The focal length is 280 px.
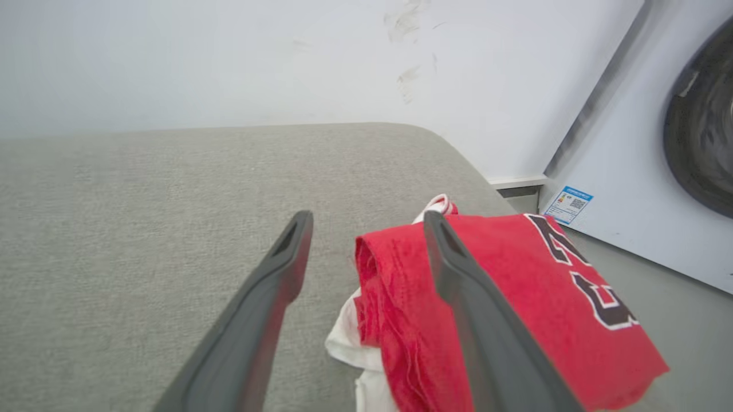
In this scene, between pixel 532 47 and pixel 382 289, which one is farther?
pixel 532 47

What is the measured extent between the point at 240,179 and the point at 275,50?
305 mm

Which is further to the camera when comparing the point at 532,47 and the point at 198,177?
the point at 532,47

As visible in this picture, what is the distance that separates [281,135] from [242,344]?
0.33m

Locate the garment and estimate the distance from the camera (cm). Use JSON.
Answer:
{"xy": [515, 275], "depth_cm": 16.5}

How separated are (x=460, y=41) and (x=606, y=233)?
0.66m

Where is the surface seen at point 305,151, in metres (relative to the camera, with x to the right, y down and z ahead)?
(-0.068, -0.058, 0.320)

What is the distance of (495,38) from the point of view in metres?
0.55

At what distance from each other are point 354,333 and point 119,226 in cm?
19.3

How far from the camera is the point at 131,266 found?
18.2 cm

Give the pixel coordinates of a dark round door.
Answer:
(704, 115)

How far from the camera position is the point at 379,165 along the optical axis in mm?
316

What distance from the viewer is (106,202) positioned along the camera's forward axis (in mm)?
224

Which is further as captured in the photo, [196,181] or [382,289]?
[196,181]

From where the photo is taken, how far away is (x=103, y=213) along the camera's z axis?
0.702ft

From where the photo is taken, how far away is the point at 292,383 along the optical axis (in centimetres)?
14.7

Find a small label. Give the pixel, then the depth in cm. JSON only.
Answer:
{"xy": [568, 203], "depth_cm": 76.2}

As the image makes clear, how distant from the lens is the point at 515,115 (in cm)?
68.2

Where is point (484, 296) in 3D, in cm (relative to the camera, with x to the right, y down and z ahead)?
(3.0, 2.4, 7.1)

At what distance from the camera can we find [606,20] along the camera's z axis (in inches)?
22.81
